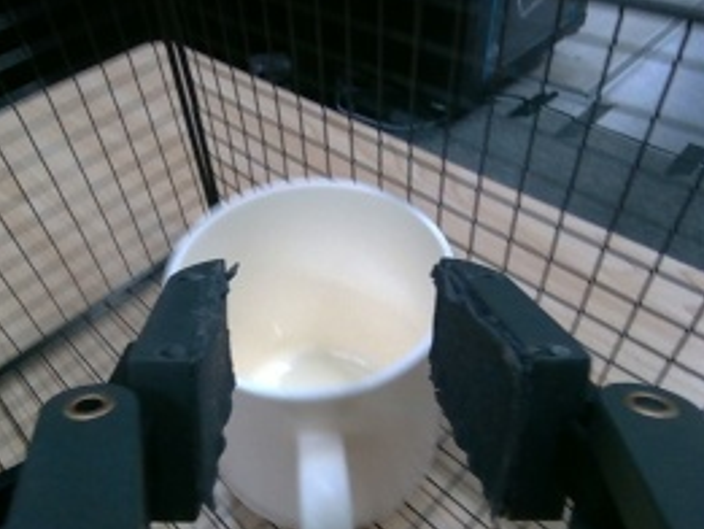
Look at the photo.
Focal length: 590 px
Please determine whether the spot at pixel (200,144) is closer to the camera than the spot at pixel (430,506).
No
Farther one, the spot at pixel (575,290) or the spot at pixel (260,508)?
That would be the spot at pixel (575,290).
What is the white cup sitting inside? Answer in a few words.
a black wire basket
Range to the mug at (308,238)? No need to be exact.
I'd say 0.20 m.
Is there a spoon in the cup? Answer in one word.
No
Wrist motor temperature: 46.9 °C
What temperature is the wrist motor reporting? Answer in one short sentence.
The wrist motor is reporting 46.9 °C.
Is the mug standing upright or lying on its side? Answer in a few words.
standing upright
